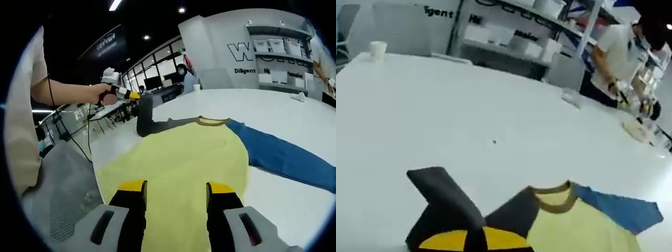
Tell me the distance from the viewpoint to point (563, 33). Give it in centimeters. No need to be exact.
about 277 cm
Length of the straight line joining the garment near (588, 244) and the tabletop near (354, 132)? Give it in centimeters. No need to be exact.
about 52 cm
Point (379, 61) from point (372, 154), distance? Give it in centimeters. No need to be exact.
about 51 cm
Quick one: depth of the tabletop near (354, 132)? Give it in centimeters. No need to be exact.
about 32 cm
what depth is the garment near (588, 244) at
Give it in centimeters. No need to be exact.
about 30 cm
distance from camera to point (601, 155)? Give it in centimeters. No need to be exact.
about 64 cm
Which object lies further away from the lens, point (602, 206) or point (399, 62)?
point (399, 62)
